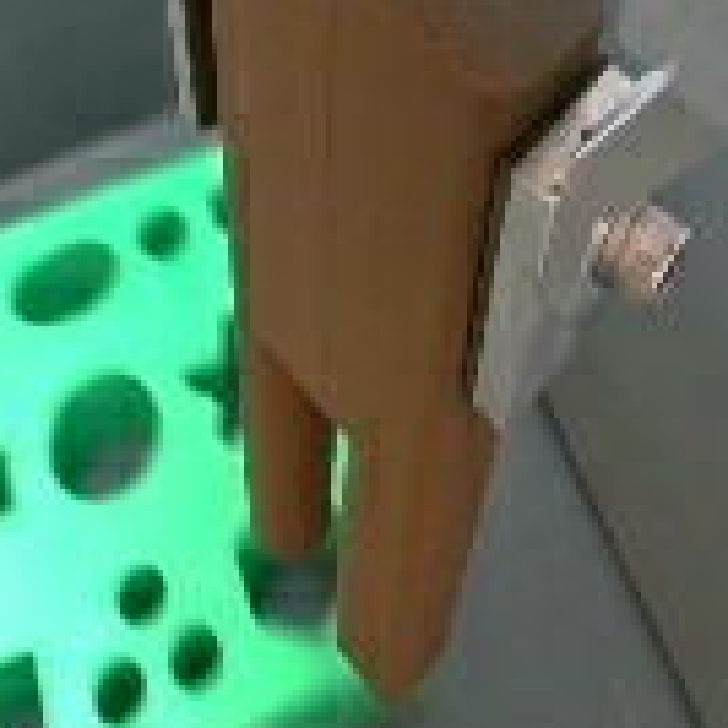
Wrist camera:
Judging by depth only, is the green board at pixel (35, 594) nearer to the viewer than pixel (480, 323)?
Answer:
Nope
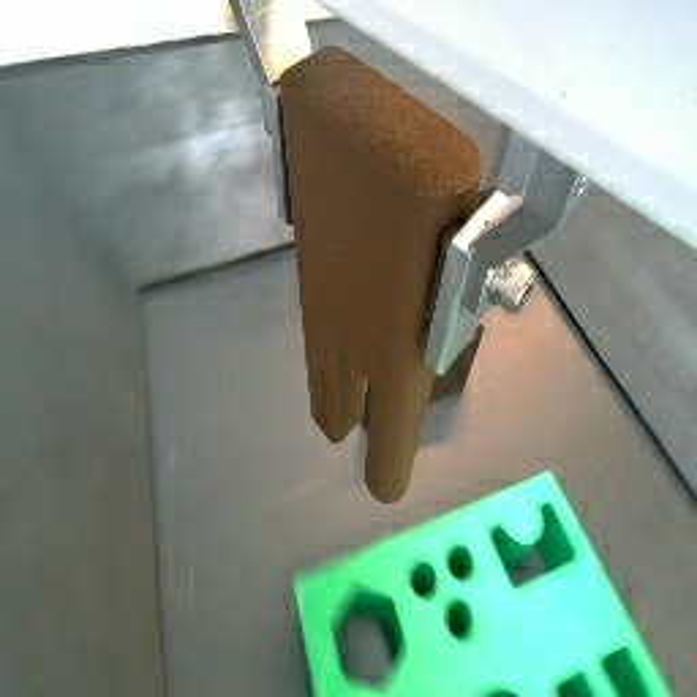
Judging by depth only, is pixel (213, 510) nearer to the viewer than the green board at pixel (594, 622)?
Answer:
Nope
